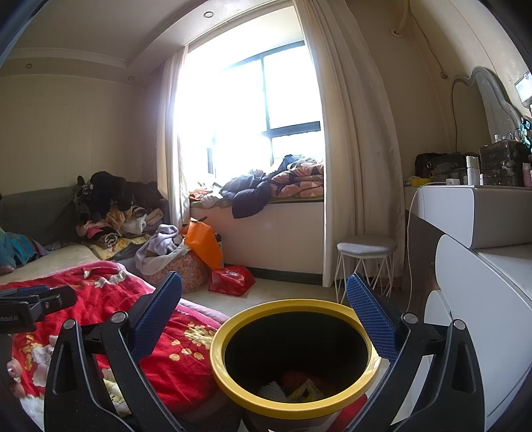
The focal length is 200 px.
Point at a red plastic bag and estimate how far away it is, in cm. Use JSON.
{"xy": [235, 279], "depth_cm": 151.9}
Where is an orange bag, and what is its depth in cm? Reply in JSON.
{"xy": [200, 239], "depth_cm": 157.7}
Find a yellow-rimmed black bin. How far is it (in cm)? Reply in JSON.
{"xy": [318, 338], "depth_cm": 36.1}
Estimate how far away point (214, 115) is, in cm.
255.5
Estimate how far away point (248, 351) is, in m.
0.335
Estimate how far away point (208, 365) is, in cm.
26.2
